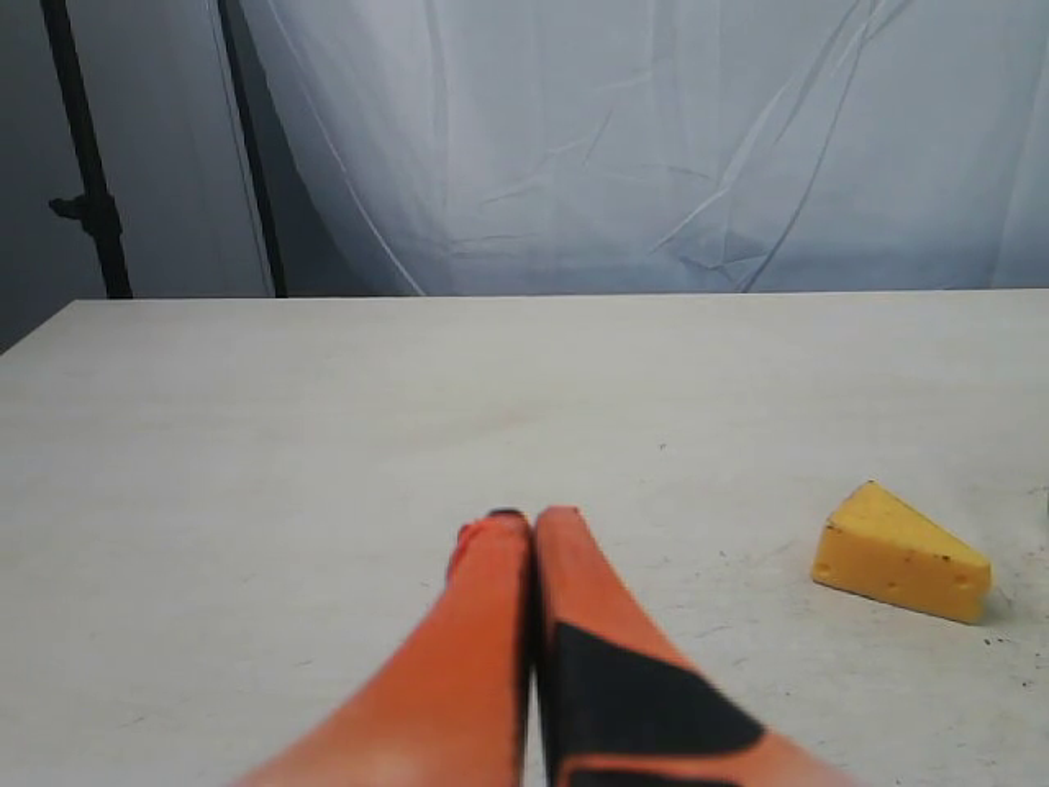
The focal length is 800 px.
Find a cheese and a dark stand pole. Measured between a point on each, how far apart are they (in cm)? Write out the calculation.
Cheese: pixel (887, 553), depth ~ 35.8 cm
Dark stand pole: pixel (92, 209), depth ~ 72.3 cm
Gap across the image ~ 58.3 cm
Depth gap = 72.3 - 35.8 = 36.5 cm
Distance = sqrt(gap across the image**2 + depth gap**2) = sqrt(58.3**2 + 36.5**2) = 68.8 cm
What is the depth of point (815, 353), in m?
0.576
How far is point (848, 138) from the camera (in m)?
0.668
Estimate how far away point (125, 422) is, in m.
0.513
